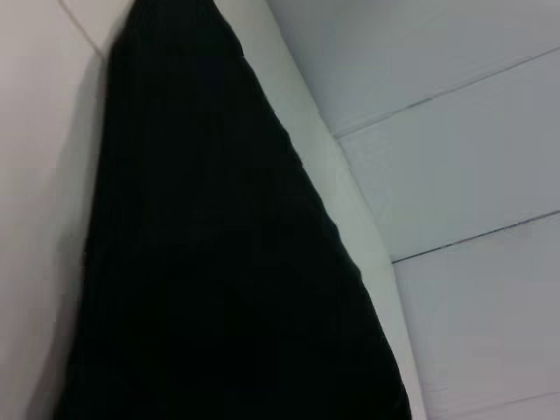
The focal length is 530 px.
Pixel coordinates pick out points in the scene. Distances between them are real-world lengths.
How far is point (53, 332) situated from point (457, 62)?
0.85m

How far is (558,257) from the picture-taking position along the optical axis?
3.379ft

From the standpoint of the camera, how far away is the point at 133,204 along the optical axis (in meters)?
0.28

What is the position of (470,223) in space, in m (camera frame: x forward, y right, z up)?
(1.119, 0.409, -0.022)

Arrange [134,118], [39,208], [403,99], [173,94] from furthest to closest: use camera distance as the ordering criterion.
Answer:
[403,99], [173,94], [134,118], [39,208]

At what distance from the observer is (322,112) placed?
3.161ft

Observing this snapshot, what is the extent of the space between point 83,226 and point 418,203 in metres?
0.93

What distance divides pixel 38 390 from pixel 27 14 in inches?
7.01

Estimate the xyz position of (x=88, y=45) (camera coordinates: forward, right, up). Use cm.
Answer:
(30.4, -10.5, 9.5)

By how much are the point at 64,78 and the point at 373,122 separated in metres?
0.77

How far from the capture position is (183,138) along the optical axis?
0.36 metres

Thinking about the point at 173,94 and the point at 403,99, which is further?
the point at 403,99

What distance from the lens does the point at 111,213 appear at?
0.26 m

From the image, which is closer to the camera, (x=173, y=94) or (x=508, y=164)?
(x=173, y=94)

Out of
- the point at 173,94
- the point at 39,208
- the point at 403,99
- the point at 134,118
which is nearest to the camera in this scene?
the point at 39,208

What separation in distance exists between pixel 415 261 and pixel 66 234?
3.381ft

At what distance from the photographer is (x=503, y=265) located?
107.2 centimetres

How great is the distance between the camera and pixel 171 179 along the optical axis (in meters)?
0.32

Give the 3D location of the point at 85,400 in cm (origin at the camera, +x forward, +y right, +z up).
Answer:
(20.2, -7.1, -7.0)

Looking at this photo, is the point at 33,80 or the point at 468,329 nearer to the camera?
the point at 33,80

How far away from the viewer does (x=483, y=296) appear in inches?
41.35

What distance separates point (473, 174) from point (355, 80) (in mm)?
315

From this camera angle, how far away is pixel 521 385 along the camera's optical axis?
91.2 centimetres
